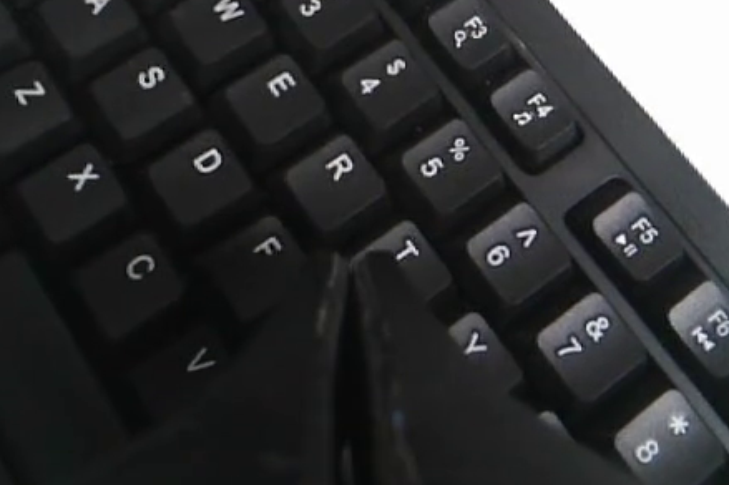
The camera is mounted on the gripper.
The tool-frame vertical offset from the gripper line to the keyboard at (190, 37) comes out to 1.4 inches up.
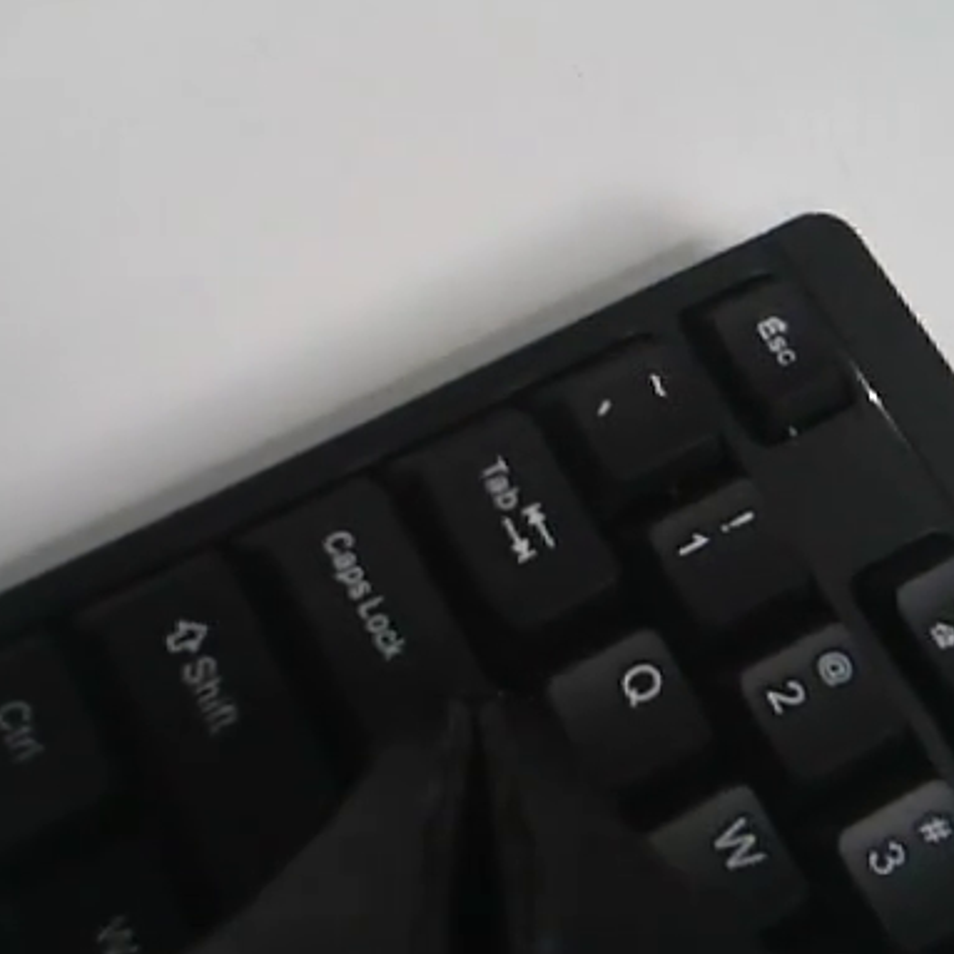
The tool-frame vertical offset from the gripper line to the keyboard at (721, 524) comes out to 0.9 inches up.
